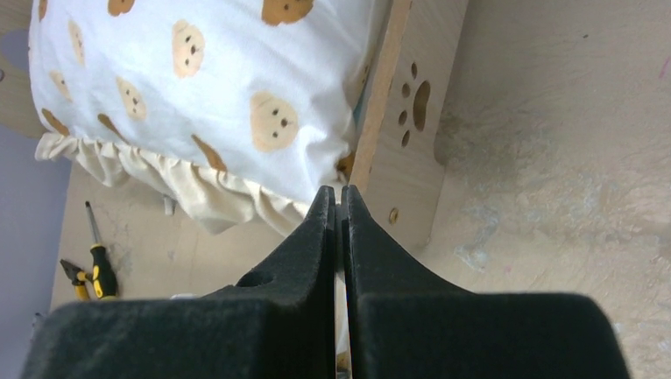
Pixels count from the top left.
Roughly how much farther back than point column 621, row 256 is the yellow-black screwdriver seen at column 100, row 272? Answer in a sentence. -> I'd say 30.7 cm.
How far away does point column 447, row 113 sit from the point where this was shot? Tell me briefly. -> Around 36.8 cm.
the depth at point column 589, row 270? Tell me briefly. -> Looks like 30.3 cm.
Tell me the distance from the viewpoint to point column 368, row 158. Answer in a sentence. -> That's 23.7 cm.
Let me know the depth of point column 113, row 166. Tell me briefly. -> Roughly 44.4 cm.
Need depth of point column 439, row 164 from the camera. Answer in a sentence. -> Its depth is about 36.4 cm.
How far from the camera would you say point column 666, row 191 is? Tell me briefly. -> Maybe 28.4 cm.
